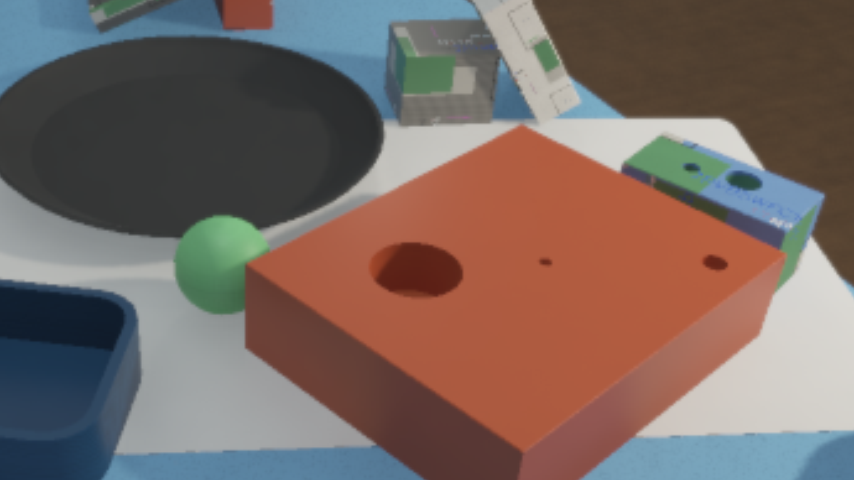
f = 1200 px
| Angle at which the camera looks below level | 34 deg |
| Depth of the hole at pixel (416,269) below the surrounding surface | 0.025 meters |
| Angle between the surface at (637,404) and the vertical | 0 deg |
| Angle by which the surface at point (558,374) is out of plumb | 90 deg |
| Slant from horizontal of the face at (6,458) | 90 deg |
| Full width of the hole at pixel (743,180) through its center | 0.017 meters |
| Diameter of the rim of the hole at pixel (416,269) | 0.038 meters |
